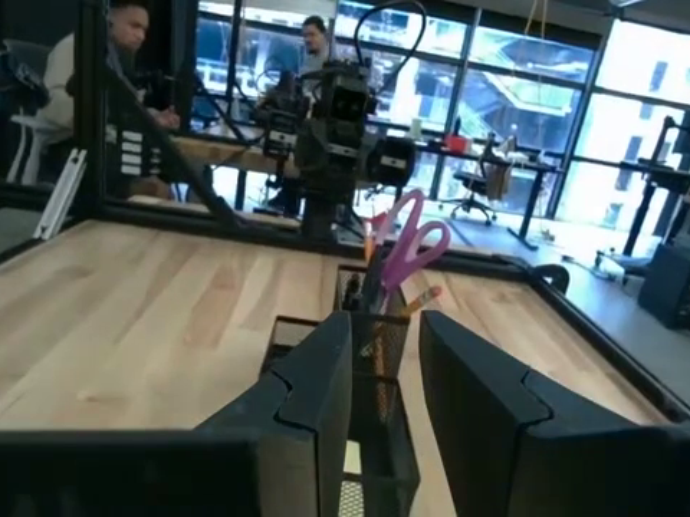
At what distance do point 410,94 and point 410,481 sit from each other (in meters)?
4.184

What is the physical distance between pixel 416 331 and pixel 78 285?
0.385m

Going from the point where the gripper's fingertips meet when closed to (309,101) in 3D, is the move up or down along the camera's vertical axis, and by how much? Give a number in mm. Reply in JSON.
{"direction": "up", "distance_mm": 214}

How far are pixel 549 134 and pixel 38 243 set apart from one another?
4.437 meters

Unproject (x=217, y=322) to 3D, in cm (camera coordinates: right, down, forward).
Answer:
(-13.5, 6.8, 49.7)

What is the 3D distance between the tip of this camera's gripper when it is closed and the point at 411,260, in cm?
29.4

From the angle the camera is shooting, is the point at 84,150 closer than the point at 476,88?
Yes

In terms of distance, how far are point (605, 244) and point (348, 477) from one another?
181.66 inches

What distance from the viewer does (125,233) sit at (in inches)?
27.04

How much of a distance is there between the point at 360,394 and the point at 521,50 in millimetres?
4417

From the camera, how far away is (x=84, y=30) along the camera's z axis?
2.071 ft

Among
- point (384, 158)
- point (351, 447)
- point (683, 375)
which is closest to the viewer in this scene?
point (351, 447)

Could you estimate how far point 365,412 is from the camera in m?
0.364

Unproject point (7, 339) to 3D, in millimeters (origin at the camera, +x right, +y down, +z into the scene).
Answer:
(-293, 71, 406)

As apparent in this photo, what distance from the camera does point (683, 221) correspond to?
344.4 centimetres

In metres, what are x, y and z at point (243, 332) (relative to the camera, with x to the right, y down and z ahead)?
(-0.105, 0.077, 0.487)

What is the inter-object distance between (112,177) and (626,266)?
4.043m

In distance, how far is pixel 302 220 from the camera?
2.464ft

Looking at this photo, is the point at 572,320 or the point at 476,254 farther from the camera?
the point at 476,254

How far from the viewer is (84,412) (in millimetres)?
340

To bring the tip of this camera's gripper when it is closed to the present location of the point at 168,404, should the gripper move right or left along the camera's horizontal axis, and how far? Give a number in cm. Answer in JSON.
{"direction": "left", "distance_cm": 14.8}

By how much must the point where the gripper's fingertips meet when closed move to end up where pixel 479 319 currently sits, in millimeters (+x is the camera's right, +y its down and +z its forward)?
(168, 63, 514)

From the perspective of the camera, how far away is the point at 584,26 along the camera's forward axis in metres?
3.972

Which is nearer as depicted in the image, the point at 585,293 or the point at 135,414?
the point at 135,414

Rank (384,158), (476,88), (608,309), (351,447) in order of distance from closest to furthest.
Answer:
(351,447)
(384,158)
(608,309)
(476,88)

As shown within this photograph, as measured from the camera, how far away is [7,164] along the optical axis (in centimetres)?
83.2

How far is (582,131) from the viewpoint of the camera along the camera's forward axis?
4230 mm
